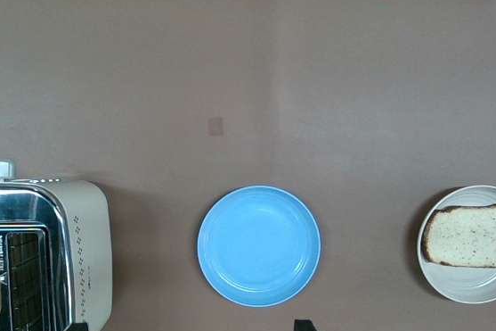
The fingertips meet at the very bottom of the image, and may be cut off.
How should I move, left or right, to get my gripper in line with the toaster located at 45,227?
Left

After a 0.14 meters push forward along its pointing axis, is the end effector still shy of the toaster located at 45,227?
Yes

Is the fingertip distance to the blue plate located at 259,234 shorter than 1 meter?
Yes

